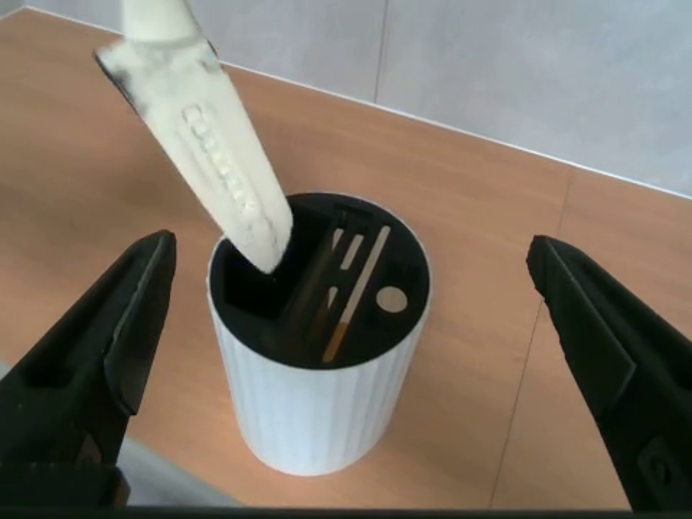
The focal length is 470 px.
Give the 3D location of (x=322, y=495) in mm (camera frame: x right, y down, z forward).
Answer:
(-21, 206, 411)

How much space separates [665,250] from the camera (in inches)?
24.74

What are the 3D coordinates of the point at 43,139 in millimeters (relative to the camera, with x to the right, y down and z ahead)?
(-486, -194, 730)

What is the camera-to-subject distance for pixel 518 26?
0.621m

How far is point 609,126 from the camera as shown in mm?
667

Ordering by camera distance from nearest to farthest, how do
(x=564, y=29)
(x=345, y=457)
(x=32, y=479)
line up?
(x=32, y=479)
(x=345, y=457)
(x=564, y=29)

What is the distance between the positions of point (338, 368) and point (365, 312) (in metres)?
0.043

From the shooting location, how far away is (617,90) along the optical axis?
628 millimetres

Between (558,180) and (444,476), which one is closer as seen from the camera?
(444,476)

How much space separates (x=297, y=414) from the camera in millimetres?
306

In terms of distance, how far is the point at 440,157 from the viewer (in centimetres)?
73.5

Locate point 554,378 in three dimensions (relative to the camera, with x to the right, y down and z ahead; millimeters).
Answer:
(215, 123, 499)

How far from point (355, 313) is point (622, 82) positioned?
0.541m

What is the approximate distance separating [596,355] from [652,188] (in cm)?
73.8

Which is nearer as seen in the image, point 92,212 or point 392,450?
point 392,450

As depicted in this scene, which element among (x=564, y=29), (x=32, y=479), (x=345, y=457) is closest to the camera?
(x=32, y=479)

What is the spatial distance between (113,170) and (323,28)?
15.36 inches

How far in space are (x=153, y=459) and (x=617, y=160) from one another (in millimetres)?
708

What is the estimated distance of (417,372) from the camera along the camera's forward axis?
493mm

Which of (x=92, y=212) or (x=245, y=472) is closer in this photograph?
(x=245, y=472)

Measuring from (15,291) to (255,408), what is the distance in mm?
392

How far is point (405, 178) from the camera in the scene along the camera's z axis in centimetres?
70.1

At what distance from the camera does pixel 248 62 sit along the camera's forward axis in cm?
84.2
